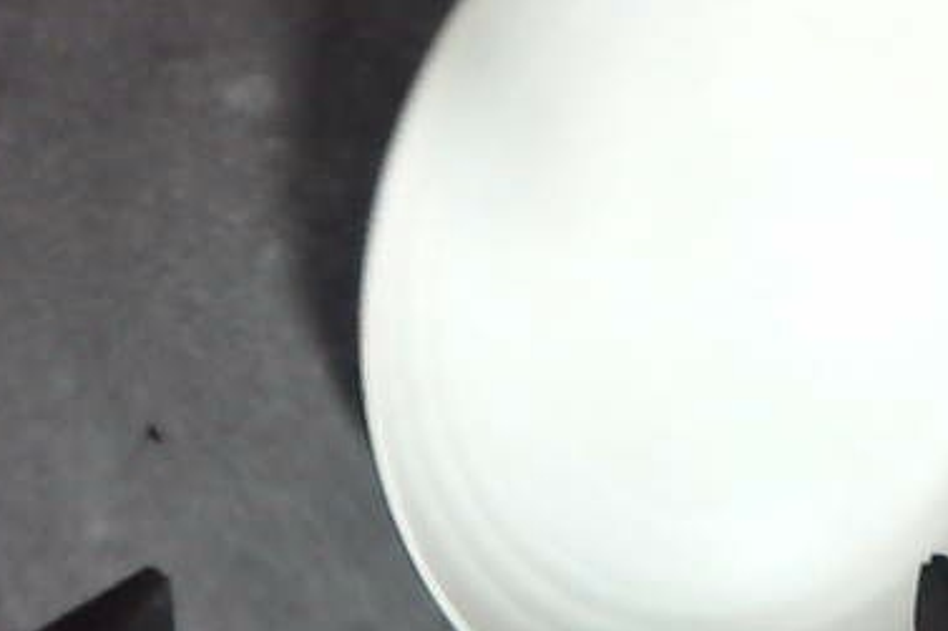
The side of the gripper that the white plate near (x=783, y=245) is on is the right.
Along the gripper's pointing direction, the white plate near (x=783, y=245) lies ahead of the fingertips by 13.9 centimetres.
